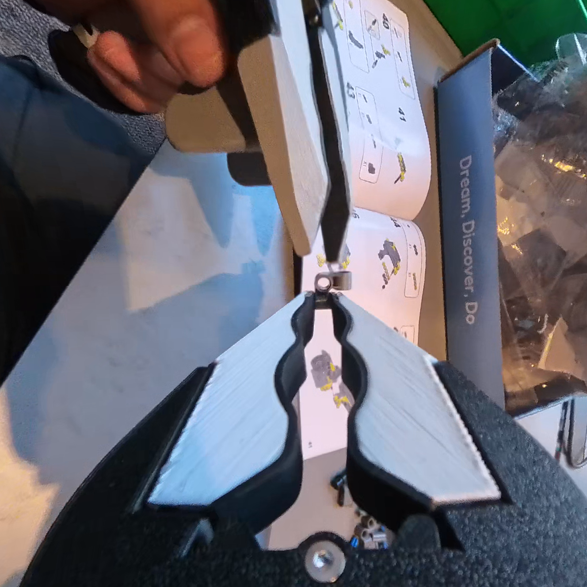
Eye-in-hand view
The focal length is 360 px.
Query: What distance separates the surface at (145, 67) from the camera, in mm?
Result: about 164 millimetres
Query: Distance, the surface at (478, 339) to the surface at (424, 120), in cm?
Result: about 20.9 centimetres
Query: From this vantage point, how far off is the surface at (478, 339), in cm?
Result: about 30.0 centimetres
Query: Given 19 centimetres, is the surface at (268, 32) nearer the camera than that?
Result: yes
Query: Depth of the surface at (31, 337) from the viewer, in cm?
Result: about 18.5 centimetres
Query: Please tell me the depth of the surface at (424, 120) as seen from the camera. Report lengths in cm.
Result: about 34.2 centimetres
